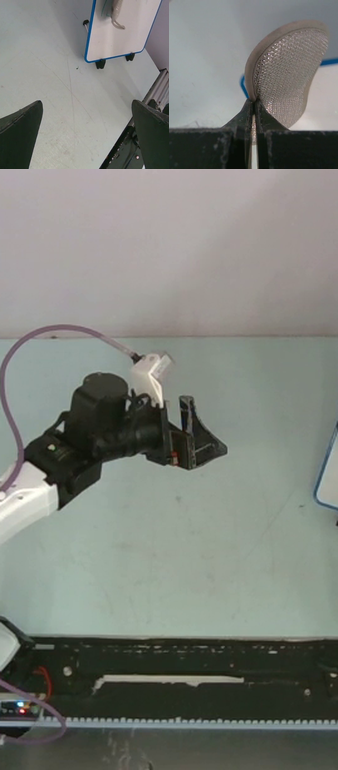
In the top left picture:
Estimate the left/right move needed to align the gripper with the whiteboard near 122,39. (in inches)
right by 4.4
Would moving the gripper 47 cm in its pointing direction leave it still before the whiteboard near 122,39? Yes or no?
No.
